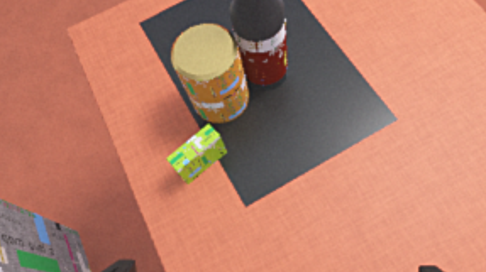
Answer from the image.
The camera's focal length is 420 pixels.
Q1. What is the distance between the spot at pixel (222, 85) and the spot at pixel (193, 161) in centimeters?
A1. 9.3

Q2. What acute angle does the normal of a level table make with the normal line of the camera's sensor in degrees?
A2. 26

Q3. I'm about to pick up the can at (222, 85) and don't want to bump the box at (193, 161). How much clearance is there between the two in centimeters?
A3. 2.4

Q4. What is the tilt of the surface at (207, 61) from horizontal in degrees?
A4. 0

